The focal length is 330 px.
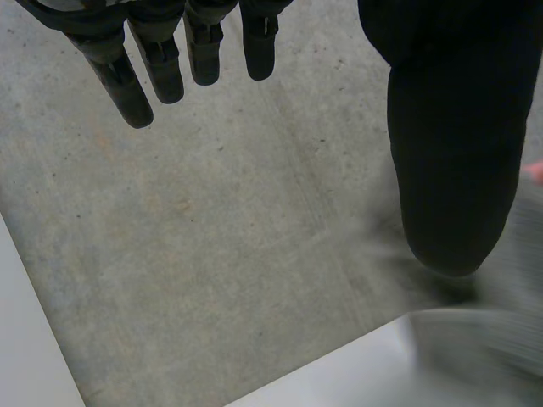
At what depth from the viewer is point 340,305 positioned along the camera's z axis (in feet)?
2.37

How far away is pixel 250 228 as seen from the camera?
699 millimetres

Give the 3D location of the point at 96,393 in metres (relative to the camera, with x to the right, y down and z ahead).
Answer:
(-0.345, 0.368, 0.646)

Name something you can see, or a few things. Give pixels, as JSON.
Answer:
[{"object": "towel", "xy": [509, 331]}]

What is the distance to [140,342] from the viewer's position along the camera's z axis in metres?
0.66

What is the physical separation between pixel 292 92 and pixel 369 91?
177 millimetres

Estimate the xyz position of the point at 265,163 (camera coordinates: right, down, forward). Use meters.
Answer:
(-0.014, -0.091, 0.708)

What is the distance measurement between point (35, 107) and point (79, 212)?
22.2 centimetres

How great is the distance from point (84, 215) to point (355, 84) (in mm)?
634

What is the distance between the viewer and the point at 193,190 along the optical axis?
684mm

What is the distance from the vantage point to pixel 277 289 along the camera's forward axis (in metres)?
0.70

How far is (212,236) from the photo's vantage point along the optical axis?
68.7 cm

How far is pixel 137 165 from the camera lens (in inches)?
26.32

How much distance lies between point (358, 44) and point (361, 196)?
0.34m

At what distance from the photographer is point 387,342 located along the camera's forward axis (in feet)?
2.20
